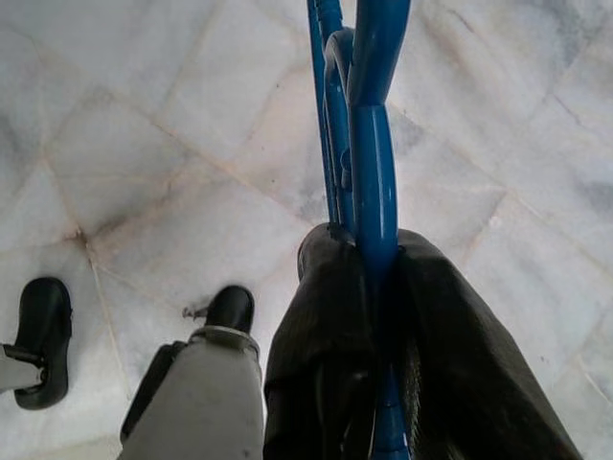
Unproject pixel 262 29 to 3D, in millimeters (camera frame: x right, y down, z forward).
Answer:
(-78, -332, 646)

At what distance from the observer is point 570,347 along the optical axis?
69.7 centimetres

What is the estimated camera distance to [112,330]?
2.001ft

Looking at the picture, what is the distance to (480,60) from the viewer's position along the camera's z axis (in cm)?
69.0

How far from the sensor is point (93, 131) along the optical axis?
0.616 meters

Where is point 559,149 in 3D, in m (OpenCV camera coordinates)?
(0.458, -0.141, 0.703)

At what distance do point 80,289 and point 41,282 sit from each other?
0.184ft

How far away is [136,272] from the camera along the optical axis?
615 mm

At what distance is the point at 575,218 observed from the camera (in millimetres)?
703

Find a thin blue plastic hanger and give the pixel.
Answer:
(369,115)

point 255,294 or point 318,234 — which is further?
point 255,294

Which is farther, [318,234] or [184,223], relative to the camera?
[184,223]

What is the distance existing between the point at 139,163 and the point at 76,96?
5.77 inches

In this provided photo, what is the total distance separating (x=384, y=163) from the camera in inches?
3.00

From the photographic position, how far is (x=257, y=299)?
63.2 cm

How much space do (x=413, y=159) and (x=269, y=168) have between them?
0.814 feet

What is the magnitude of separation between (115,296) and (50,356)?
0.118m

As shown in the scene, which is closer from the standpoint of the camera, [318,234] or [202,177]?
[318,234]
